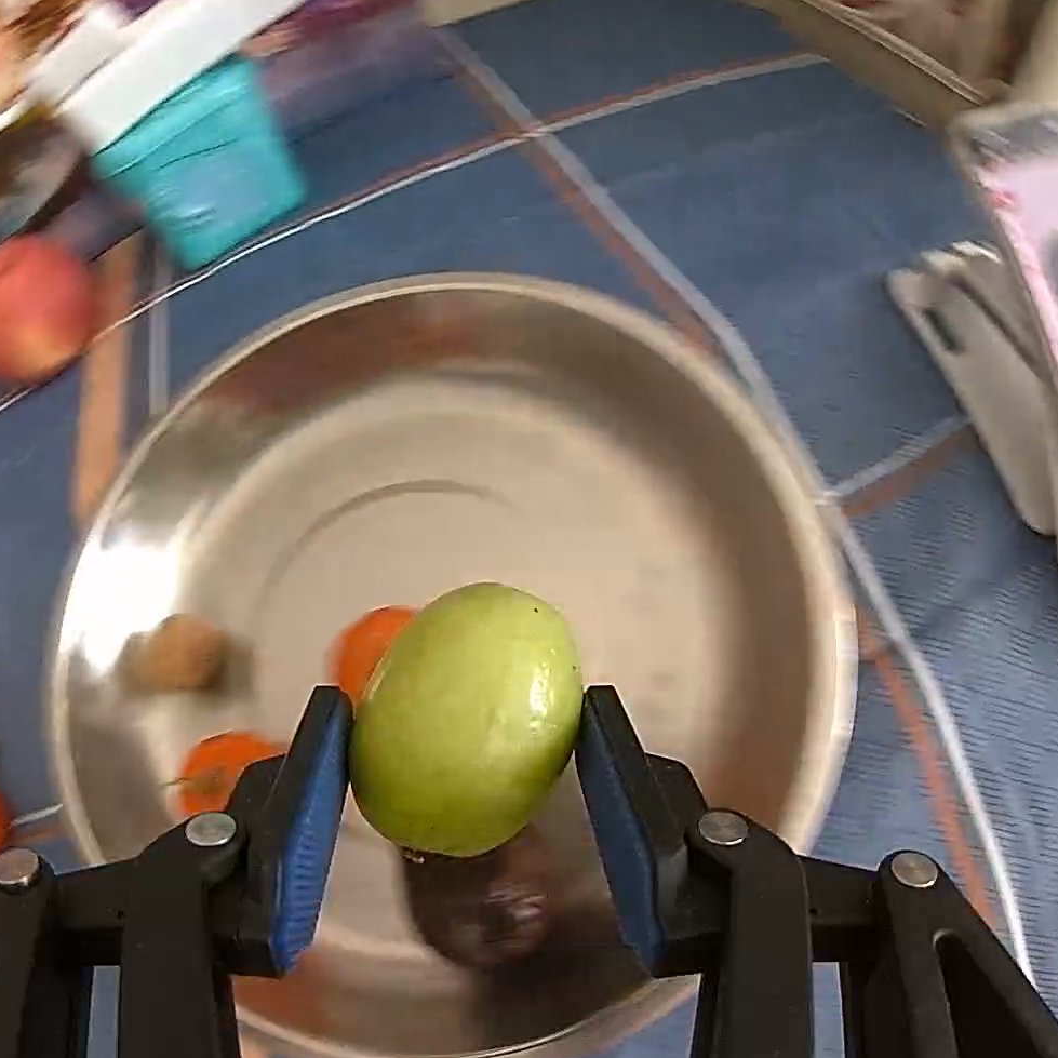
To pick up the green mango at [469, 715], how wide is it across in centimeters? Format: JSON
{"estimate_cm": 3}
Okay, the silver plate versus the green mango at [469, 715]: which one's closer to the camera? Format: JSON
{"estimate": "green mango"}
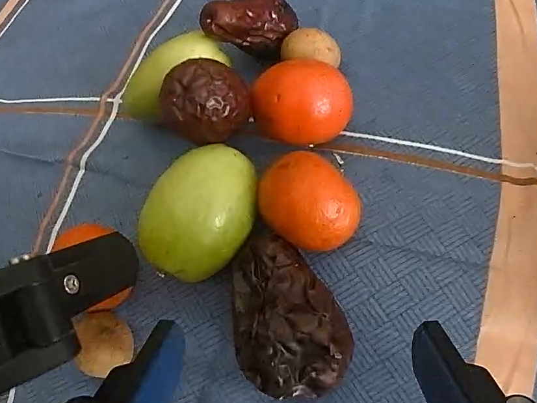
To pick up the green fruit at [197, 215], how wide is it across in centimeters? Format: JSON
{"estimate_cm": 4}
